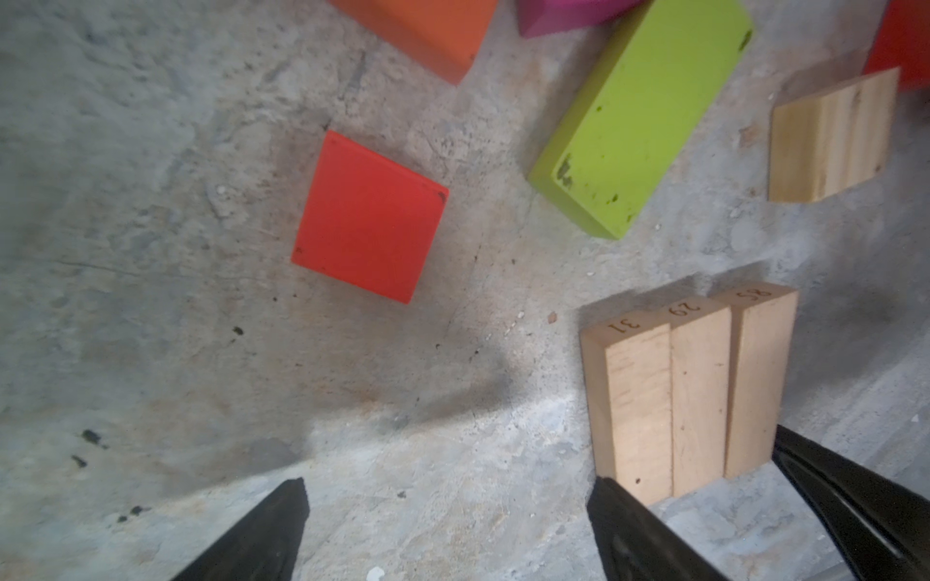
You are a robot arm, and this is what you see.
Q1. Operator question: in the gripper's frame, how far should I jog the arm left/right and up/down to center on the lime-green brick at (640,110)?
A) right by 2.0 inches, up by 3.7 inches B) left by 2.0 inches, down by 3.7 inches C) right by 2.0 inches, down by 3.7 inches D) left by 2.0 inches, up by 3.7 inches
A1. A

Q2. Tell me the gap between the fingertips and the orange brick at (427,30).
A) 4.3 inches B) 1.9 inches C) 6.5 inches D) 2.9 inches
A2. A

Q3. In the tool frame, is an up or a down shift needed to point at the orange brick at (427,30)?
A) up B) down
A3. A

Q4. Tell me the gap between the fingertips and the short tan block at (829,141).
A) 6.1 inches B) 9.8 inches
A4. A

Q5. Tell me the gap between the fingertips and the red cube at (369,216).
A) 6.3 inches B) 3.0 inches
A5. B

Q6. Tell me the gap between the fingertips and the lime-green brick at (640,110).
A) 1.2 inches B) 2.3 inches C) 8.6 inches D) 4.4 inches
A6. D

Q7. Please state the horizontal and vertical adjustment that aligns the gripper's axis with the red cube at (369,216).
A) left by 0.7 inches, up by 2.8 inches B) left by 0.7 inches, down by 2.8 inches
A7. A

